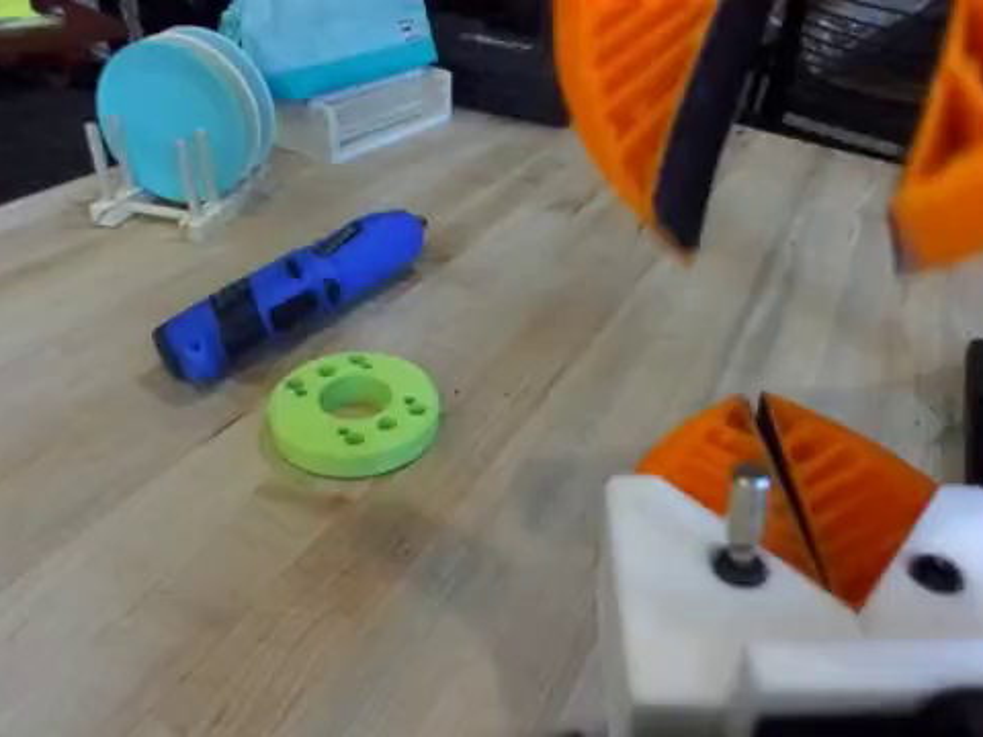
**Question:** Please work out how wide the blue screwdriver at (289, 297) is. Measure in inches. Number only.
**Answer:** 1.8

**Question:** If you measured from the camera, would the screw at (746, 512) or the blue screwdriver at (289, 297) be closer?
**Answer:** screw

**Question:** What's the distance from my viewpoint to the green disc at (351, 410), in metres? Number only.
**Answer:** 0.414

